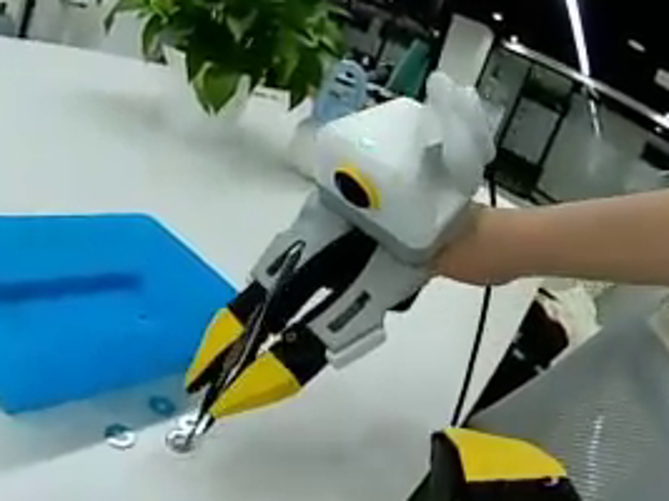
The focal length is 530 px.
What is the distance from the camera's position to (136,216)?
0.367 m

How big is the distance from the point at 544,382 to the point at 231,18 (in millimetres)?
601

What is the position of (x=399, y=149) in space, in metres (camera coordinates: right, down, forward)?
(0.030, -0.044, 0.231)

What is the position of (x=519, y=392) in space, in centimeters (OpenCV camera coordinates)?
(16.3, 12.2, 42.3)

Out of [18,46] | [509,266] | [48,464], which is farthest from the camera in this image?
[18,46]

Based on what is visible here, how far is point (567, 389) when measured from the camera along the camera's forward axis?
36.9 cm

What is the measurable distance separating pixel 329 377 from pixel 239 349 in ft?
0.486

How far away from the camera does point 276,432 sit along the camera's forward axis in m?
0.318

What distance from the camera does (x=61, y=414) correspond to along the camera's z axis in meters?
0.243

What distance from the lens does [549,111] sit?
5.005 meters

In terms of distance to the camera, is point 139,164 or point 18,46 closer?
point 139,164

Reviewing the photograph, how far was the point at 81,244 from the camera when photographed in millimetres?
333

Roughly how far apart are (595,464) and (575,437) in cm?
3.9

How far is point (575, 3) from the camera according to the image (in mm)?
3832

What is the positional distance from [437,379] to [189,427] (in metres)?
0.257

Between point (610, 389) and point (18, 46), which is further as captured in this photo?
point (18, 46)

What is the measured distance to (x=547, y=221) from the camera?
0.999 feet

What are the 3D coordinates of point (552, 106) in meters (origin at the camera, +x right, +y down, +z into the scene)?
(2.315, -1.355, 4.987)

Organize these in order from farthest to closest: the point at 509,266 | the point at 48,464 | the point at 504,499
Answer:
the point at 509,266, the point at 48,464, the point at 504,499

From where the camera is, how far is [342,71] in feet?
2.741

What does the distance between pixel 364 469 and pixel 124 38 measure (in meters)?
2.580

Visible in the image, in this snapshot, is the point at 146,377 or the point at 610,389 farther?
the point at 610,389

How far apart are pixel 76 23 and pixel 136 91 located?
2178 mm
